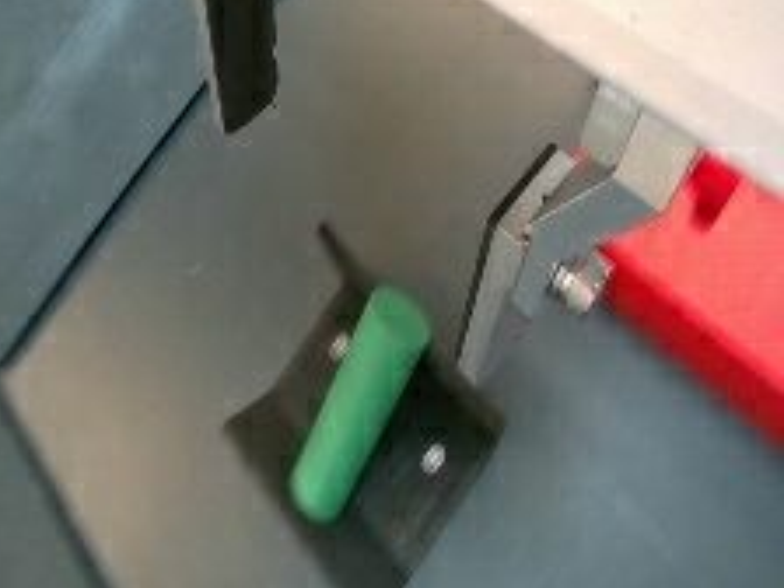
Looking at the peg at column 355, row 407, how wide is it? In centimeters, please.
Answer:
3.0
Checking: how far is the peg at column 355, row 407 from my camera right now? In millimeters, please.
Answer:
271
